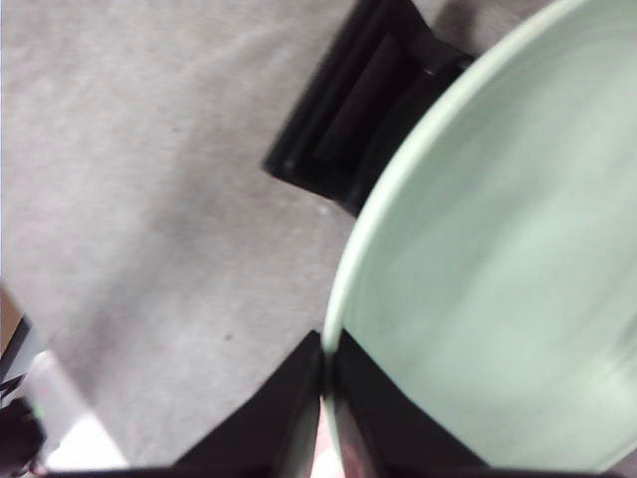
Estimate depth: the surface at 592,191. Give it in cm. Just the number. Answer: 15.3
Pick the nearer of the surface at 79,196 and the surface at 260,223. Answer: surface at 260,223
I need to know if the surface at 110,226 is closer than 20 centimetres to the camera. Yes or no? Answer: no
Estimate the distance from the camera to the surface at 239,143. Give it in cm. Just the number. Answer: 35.1
